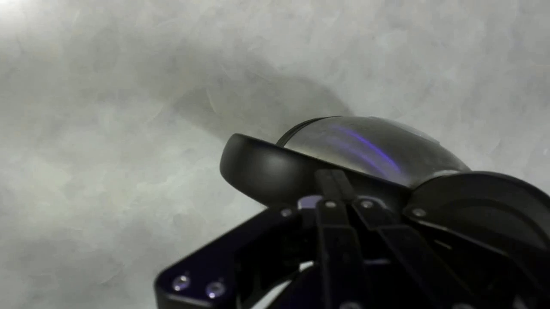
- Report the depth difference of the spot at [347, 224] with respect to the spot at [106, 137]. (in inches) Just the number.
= -10.3
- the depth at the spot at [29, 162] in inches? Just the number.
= 14.2
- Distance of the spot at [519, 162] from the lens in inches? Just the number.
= 18.8
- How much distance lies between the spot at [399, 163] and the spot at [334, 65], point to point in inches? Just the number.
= 8.8
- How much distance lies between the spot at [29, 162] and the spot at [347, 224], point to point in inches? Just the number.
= 15.6
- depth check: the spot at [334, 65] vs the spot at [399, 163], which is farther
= spot at [334, 65]
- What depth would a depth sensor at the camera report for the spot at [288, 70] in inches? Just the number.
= 15.7
